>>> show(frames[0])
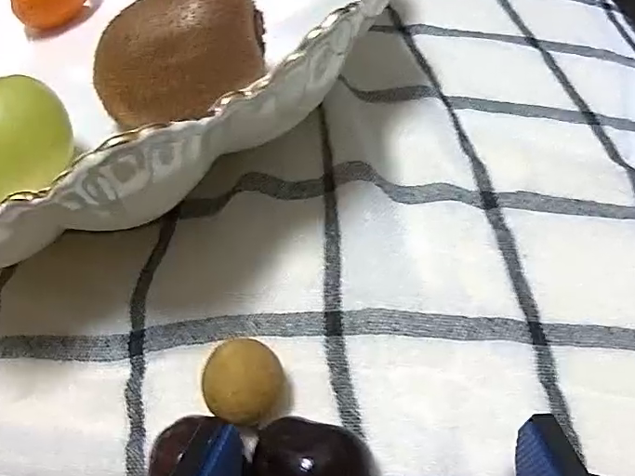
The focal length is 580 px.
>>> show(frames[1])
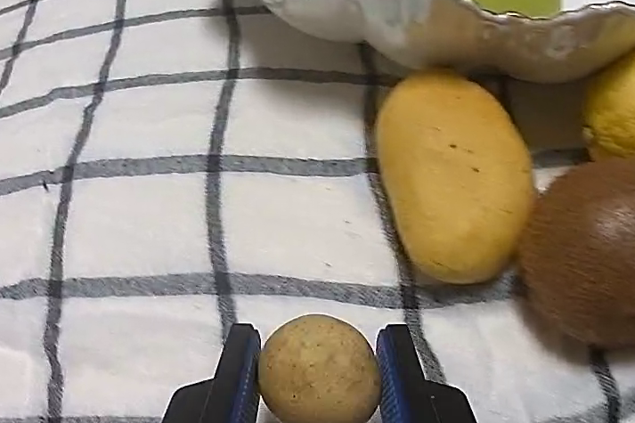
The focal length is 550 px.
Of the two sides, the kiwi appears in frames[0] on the left.
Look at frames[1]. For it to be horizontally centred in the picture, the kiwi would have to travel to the left.
